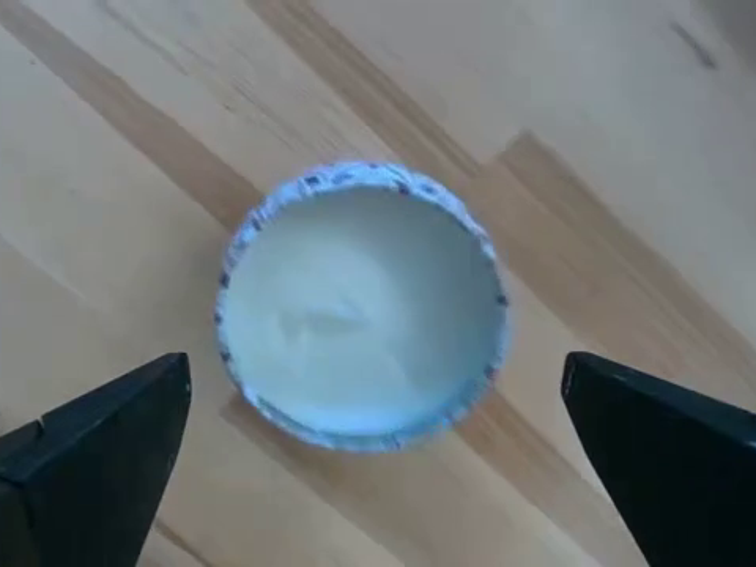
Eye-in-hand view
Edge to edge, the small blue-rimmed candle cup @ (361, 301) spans 6 centimeters.
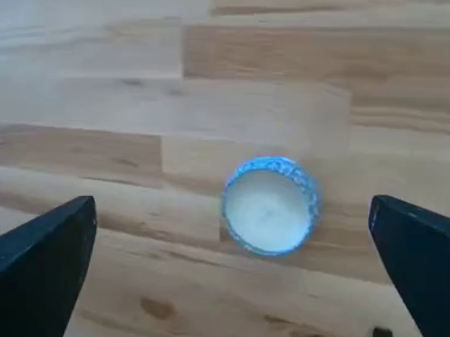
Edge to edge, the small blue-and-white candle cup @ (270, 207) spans 6 centimeters.
